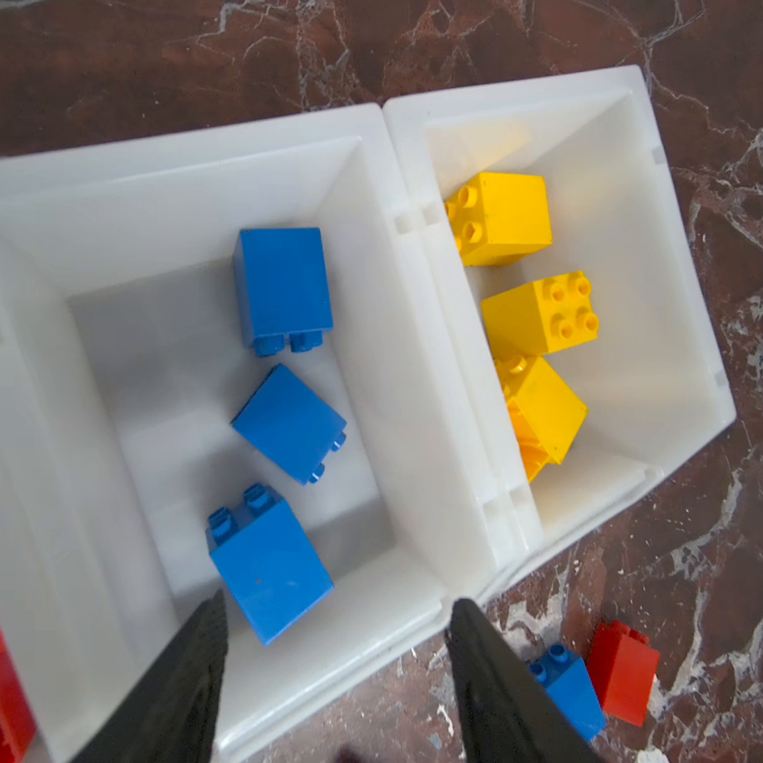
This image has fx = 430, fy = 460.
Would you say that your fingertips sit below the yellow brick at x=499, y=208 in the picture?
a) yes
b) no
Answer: a) yes
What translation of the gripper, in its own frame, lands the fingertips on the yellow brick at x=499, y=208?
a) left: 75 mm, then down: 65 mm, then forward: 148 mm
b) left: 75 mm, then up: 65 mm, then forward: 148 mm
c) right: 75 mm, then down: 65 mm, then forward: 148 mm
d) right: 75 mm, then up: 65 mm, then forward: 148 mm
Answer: d) right: 75 mm, then up: 65 mm, then forward: 148 mm
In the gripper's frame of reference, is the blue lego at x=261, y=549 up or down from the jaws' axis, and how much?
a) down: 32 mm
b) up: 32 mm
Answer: a) down: 32 mm
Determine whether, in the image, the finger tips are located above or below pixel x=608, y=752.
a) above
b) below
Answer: a) above
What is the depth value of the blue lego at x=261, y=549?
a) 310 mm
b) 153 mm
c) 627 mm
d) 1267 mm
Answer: b) 153 mm
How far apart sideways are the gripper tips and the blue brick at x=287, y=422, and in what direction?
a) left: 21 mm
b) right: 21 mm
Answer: a) left: 21 mm
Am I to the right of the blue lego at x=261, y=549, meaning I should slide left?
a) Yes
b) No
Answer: a) Yes
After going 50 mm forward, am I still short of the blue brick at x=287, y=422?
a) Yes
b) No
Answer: a) Yes
